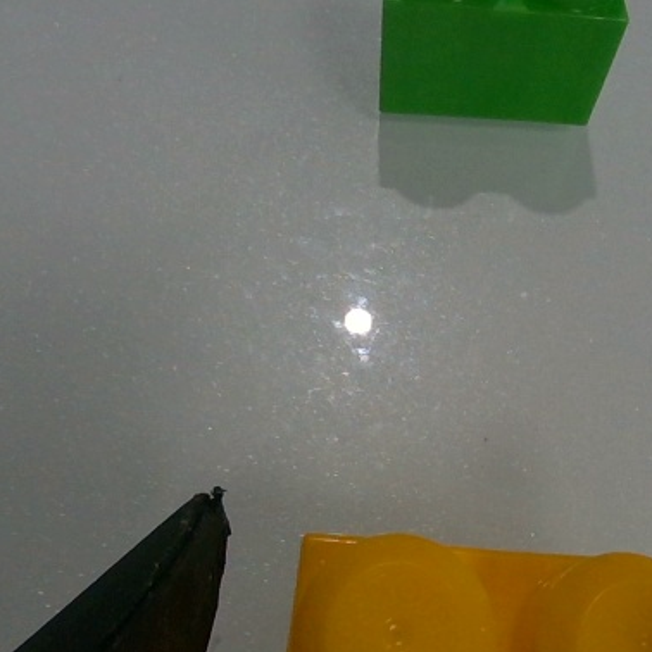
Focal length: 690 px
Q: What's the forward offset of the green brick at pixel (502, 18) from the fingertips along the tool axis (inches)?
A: 4 inches.
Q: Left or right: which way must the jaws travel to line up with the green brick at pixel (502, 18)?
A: Right.
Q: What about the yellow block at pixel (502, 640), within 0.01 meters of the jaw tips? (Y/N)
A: N.
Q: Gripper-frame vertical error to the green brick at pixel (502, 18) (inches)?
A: 2 inches up.
